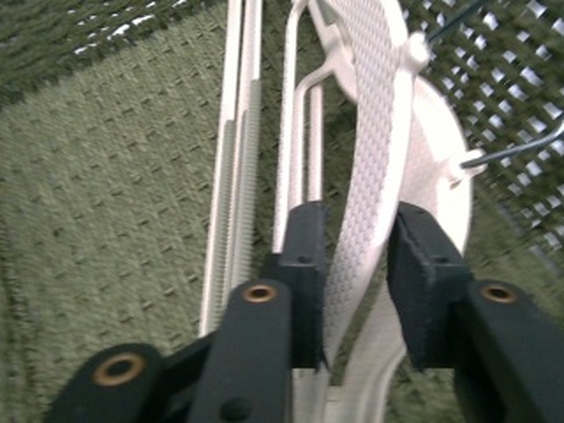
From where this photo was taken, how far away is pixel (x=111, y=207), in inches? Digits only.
9.2
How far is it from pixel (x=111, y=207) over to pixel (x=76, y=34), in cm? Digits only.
12.4
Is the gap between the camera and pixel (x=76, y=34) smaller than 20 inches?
Yes.
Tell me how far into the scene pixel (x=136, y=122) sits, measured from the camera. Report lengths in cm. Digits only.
25.2
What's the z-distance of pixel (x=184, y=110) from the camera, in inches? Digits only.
9.8
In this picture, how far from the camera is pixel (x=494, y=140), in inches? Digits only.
6.8
